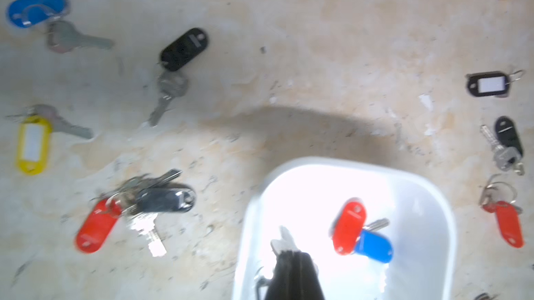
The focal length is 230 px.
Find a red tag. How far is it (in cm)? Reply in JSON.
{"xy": [102, 218], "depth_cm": 20.6}
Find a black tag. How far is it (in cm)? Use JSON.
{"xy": [192, 43], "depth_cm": 21.4}
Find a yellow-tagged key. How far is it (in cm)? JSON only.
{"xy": [36, 129], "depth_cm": 20.1}
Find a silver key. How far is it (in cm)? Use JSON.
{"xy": [173, 82], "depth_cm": 21.5}
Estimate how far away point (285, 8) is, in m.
0.23
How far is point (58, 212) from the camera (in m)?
0.20
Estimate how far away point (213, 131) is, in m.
0.22
